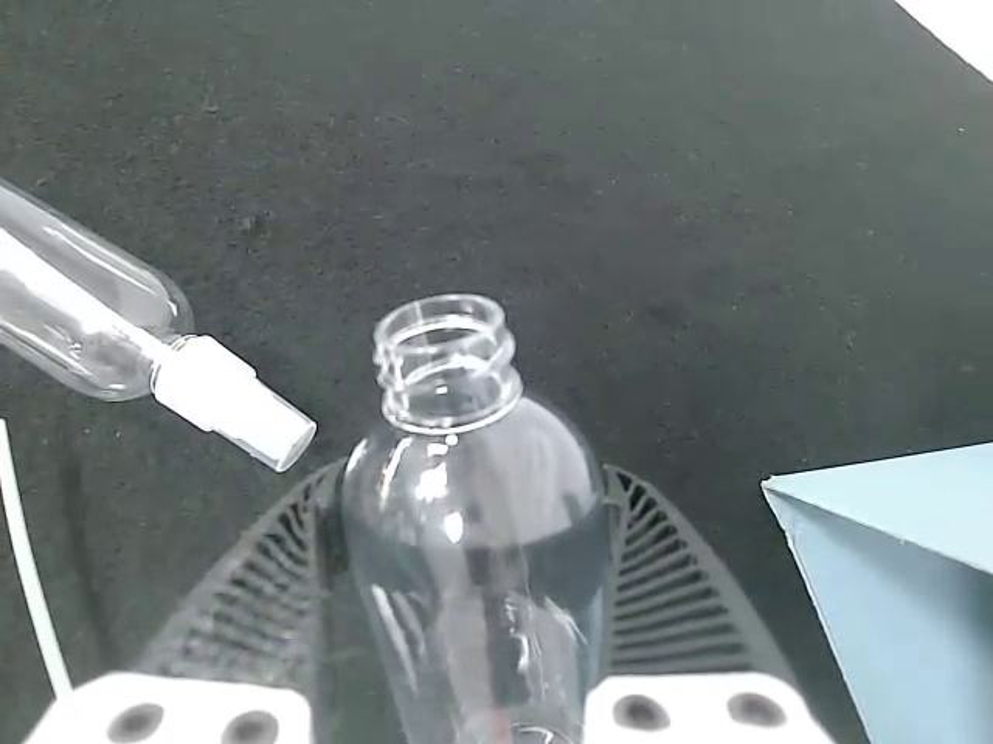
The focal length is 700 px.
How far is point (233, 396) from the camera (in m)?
0.194
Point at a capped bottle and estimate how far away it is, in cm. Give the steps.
Position in the image: (95, 316)
Endpoints: (101, 400), (172, 282)
Size in the image = sqrt((172 - 101)^2 + (400 - 282)^2) = 138 px
True size: about 4.0 cm
Distance from the camera = focal length * true size / size in the image = 700 * 4.0 / 138 = 20.3 cm
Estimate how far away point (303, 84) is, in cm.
27.5
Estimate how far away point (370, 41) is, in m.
0.289
